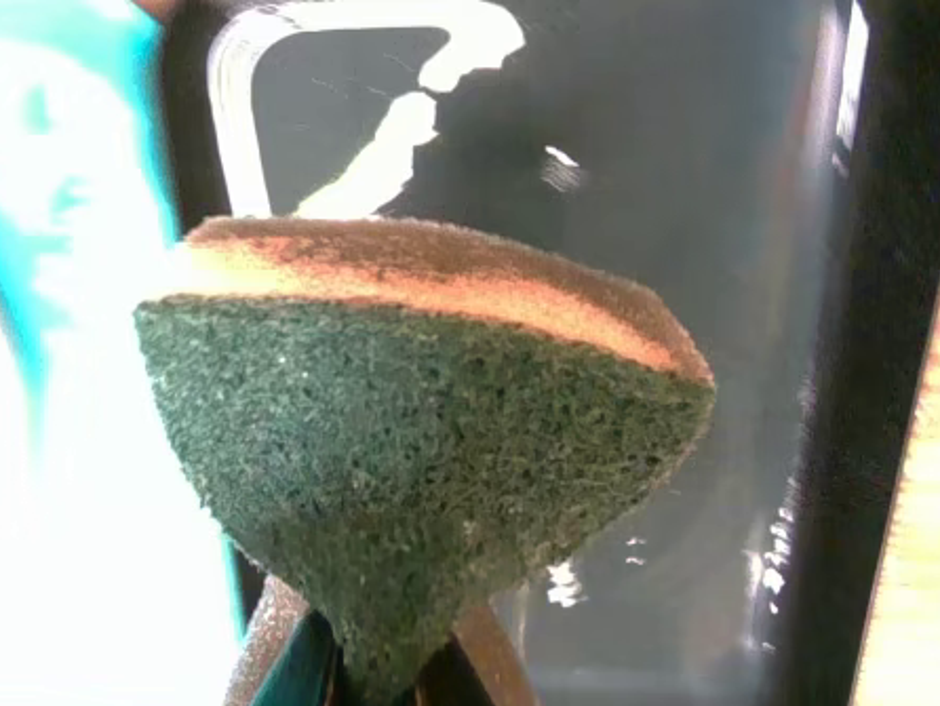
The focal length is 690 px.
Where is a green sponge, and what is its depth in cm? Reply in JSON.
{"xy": [422, 433], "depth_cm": 6.7}
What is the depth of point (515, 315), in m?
0.067
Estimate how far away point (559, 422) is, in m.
0.068
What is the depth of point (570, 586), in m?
0.242
